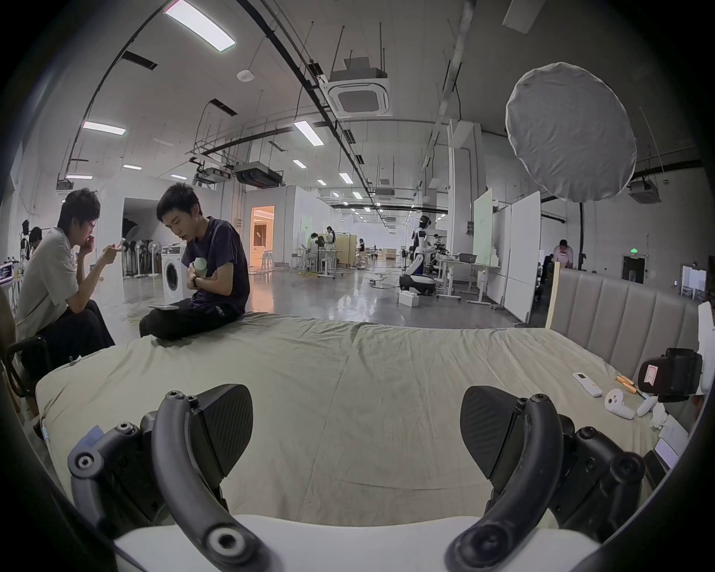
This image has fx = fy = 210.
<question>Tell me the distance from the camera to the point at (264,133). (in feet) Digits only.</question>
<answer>13</answer>
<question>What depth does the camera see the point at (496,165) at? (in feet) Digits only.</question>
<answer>17</answer>
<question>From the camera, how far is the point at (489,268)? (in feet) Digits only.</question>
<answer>12</answer>
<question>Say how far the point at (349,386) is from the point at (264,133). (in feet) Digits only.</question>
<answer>19</answer>
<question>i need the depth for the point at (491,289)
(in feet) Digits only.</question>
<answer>12</answer>
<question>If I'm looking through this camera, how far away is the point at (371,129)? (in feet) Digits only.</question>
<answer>18</answer>
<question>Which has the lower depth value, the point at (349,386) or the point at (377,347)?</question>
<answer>point at (349,386)</answer>
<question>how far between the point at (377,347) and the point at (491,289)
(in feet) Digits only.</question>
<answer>12</answer>
